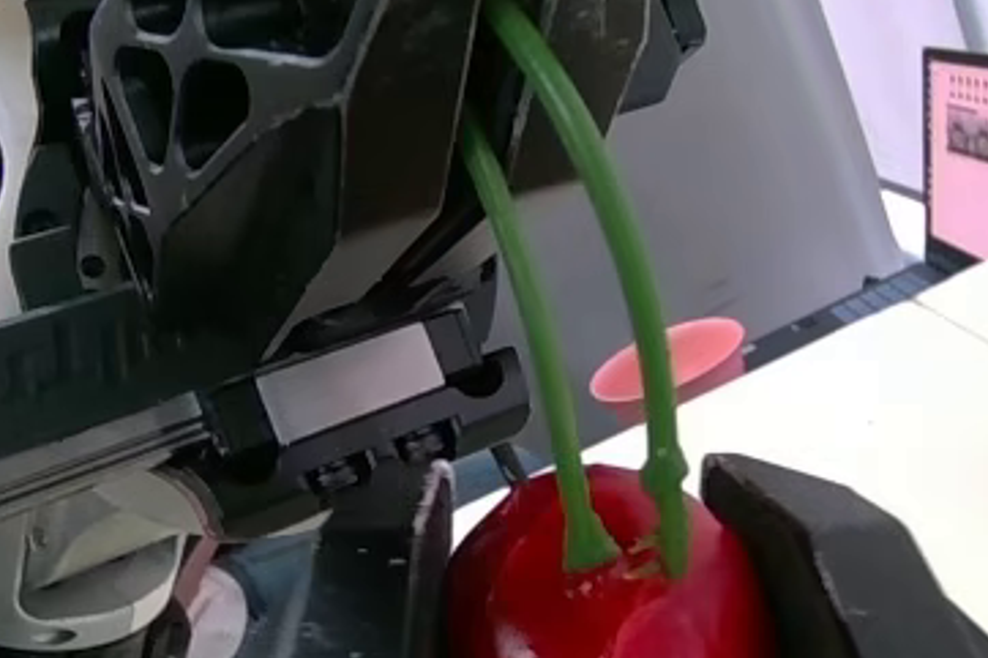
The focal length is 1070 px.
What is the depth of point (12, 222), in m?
0.13
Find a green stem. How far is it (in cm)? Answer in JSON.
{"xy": [590, 547], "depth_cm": 7.6}
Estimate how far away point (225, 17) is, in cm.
7.1
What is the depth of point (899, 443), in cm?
49.8
